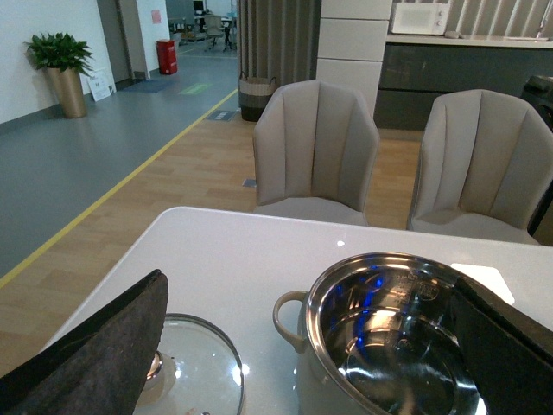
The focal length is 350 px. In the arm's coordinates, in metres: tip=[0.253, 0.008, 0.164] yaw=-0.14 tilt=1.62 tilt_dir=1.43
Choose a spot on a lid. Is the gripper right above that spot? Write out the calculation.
Lid: at (200, 382)
Going straight down, the gripper lands: below the image
Offset right in the image ≈ -0.100 m
Offset up in the image ≈ 0.224 m
Image right, in the arm's axes = (cos(yaw), sin(yaw)) = (cos(-0.14), sin(-0.14)) = (0.990, -0.140)
Image up, in the arm's axes = (-sin(yaw), cos(yaw)) = (0.140, 0.990)
Move = offset right × image right + offset up × image up = -0.100 × (0.990, -0.140) + 0.224 × (0.140, 0.990) = (-0.068, 0.236) m
Target = tip + move = (0.253, 0.008) + (-0.068, 0.236) = (0.185, 0.244) m
Length of the move = √((-0.068)² + 0.236²) = 0.246 m
Lined up (within 0.02 m)? 0.246 ≥ 0.02, so no
